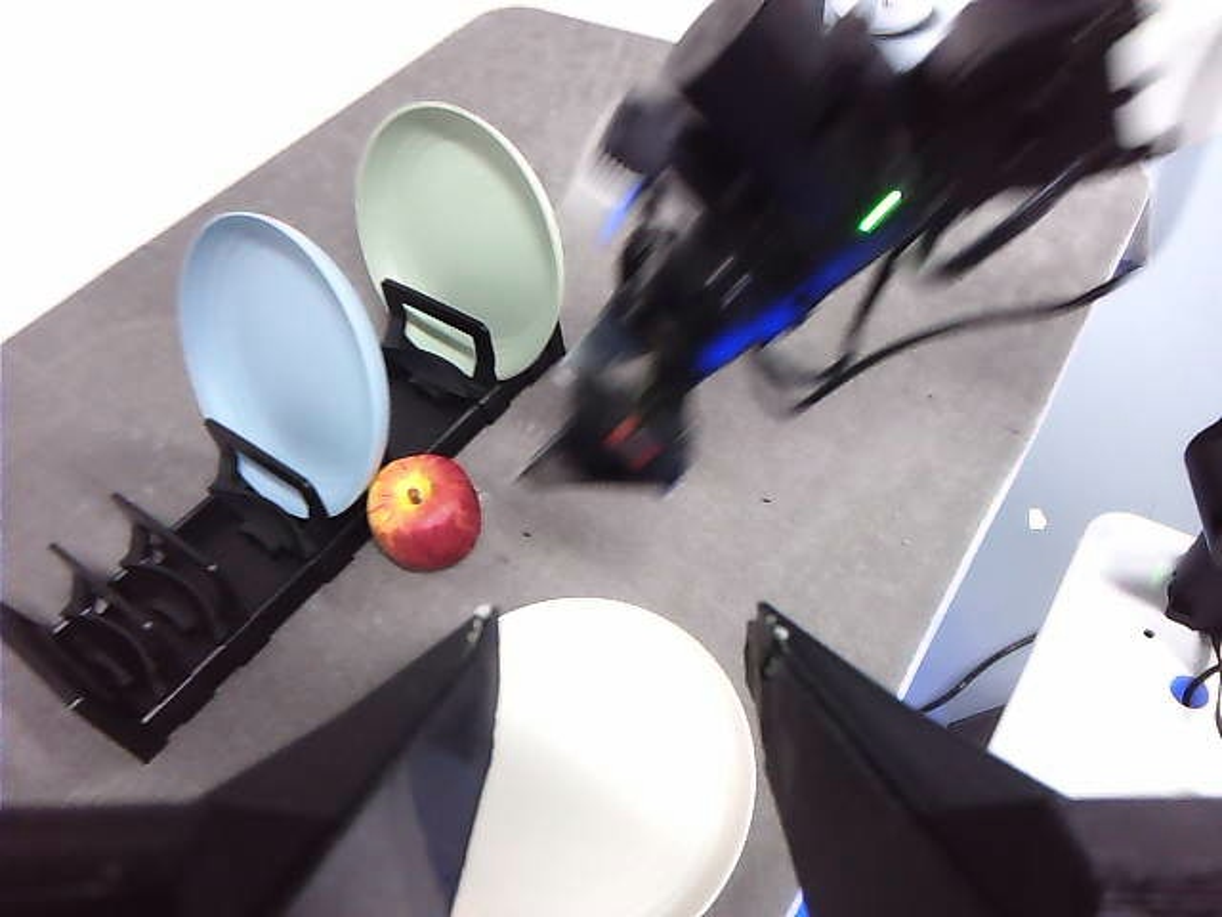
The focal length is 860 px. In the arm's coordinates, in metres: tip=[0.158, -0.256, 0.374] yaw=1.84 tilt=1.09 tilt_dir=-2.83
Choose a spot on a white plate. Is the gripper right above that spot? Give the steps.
White plate: pixel (602, 755)
Going straight down, the gripper lands: below the image
Error right in the image ≈ -0.045 m
Error up in the image ≈ 0.135 m
Image right, in the arm's axes = (cos(yaw), sin(yaw)) = (cos(1.84), sin(1.84)) = (-0.266, 0.964)
Image up, in the arm's axes = (-sin(yaw), cos(yaw)) = (-0.964, -0.266)
Move = error right × image right + error up × image up = -0.045 × (-0.266, 0.964) + 0.135 × (-0.964, -0.266) = (-0.118, -0.079) m
New position = tip + move = (0.158, -0.256) + (-0.118, -0.079) = (0.040, -0.335) m
Length of the move = √((-0.118)² + (-0.079)²) = 0.142 m
Lined up (within 0.02 m)? 0.142 ≥ 0.02, so no
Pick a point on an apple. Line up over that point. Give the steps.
Apple: pixel (424, 514)
Going straight down, the gripper lands: below the image
Error right in the image ≈ -0.150 m
Error up in the image ≈ 0.264 m
Image right, in the arm's axes = (cos(yaw), sin(yaw)) = (cos(1.84), sin(1.84)) = (-0.266, 0.964)
Image up, in the arm's axes = (-sin(yaw), cos(yaw)) = (-0.964, -0.266)
Move = error right × image right + error up × image up = -0.150 × (-0.266, 0.964) + 0.264 × (-0.964, -0.266) = (-0.215, -0.215) m
New position = tip + move = (0.158, -0.256) + (-0.215, -0.215) = (-0.057, -0.471) m
Length of the move = √((-0.215)² + (-0.215)²) = 0.304 m
Already lined up (within 0.02 m)? 0.304 ≥ 0.02, so no
